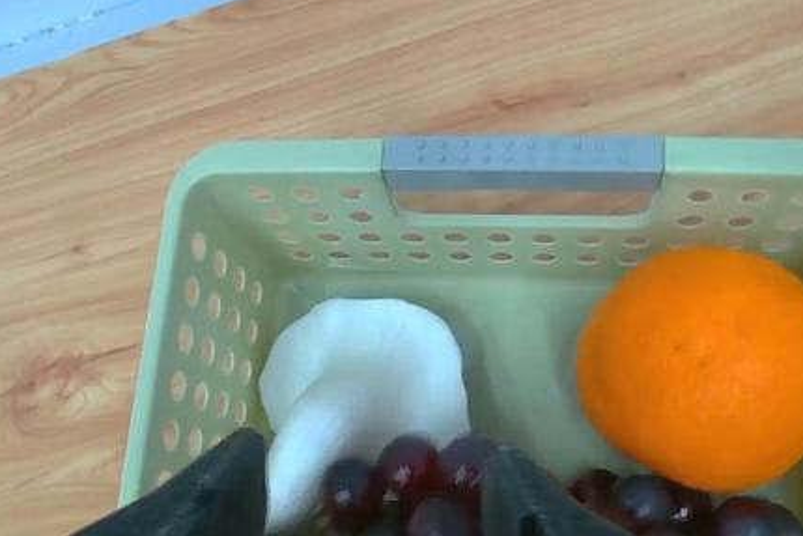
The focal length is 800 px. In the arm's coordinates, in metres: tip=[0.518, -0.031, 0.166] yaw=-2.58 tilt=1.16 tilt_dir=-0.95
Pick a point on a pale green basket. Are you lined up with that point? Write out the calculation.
Pale green basket: at (288, 232)
Going straight down, the gripper lands at: (428, 493)
Offset right in the image ≈ -0.049 m
Offset up in the image ≈ 0.091 m
Image right, in the arm's axes = (cos(yaw), sin(yaw)) = (cos(-2.58), sin(-2.58)) = (-0.846, -0.533)
Image up, in the arm's axes = (-sin(yaw), cos(yaw)) = (0.533, -0.846)
Move = offset right * image right + offset up * image up = -0.049 * (-0.846, -0.533) + 0.091 * (0.533, -0.846) = (0.090, -0.051) m
Goal = tip + move = (0.518, -0.031) + (0.090, -0.051) = (0.608, -0.082) m
Distance to move = sqrt(0.090^2 + (-0.051)^2) = 0.103 m
Lined up (within 0.02 m)? 0.103 >= 0.02, so no
